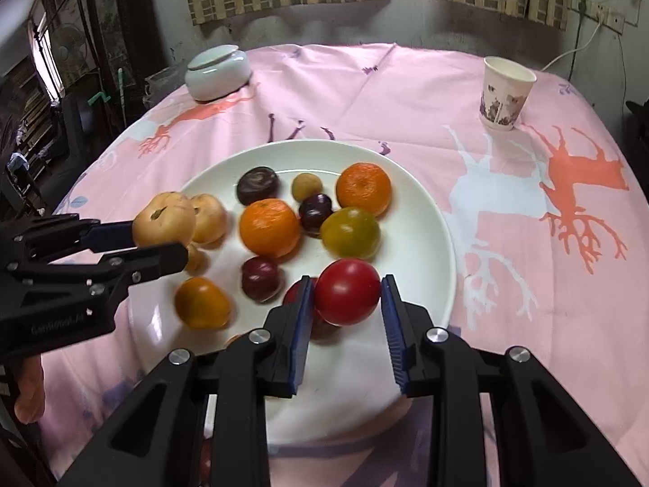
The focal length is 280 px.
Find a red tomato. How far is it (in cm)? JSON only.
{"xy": [349, 286], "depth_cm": 11.5}
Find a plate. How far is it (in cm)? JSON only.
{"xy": [349, 384], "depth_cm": 14.5}
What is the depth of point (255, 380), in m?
0.061
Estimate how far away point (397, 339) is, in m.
0.081
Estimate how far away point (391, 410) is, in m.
0.138
